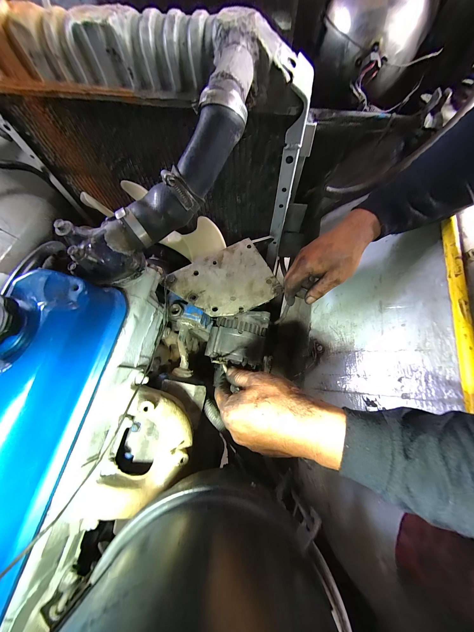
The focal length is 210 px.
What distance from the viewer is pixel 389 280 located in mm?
344

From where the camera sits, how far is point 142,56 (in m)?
0.287

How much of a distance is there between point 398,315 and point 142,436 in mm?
450

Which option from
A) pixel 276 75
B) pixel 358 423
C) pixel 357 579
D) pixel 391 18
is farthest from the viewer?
pixel 391 18

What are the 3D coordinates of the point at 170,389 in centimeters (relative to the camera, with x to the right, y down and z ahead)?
(-11.5, 12.7, 36.1)

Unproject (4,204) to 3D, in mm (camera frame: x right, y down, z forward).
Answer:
(-593, -284, 533)

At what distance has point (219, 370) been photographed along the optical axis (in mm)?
451

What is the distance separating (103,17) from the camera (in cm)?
26.9

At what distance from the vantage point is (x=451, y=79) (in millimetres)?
377

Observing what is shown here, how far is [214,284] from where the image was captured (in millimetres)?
397

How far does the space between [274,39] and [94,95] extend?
28.1 cm

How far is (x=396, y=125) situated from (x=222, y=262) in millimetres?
399

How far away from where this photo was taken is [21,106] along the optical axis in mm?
381

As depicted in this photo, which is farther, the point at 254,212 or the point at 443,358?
the point at 254,212

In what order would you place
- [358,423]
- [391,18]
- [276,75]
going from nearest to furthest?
[358,423] → [276,75] → [391,18]

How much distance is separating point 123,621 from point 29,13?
642 millimetres

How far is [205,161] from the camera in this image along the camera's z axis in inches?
10.48

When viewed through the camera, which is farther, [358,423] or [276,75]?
[276,75]

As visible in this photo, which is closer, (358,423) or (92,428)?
(358,423)

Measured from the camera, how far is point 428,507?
15.4 cm

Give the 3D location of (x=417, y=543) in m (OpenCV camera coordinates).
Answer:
(0.165, 0.208, 0.191)

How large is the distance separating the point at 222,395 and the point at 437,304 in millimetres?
314

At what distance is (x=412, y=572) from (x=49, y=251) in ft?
1.808
